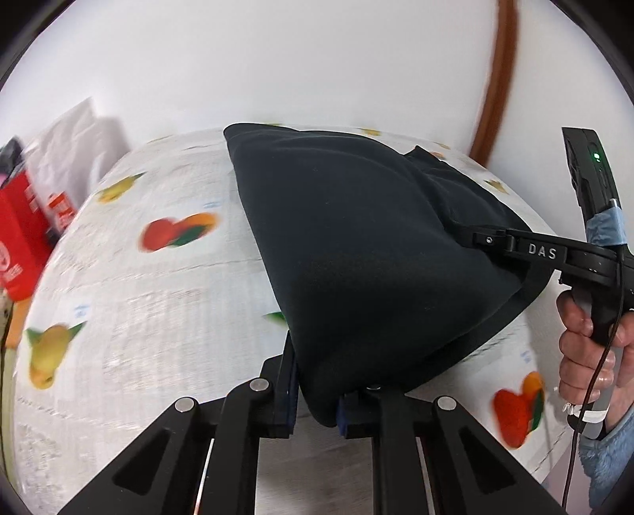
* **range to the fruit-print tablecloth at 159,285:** 6.8 in.
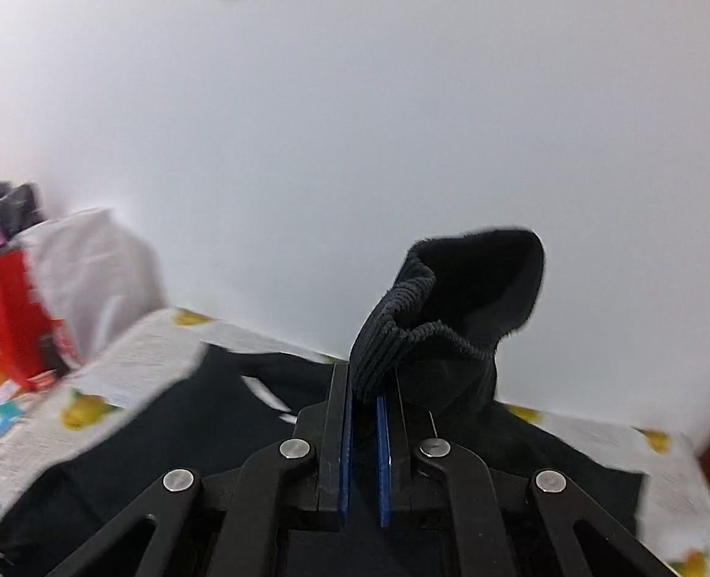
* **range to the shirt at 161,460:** 11.6 in.
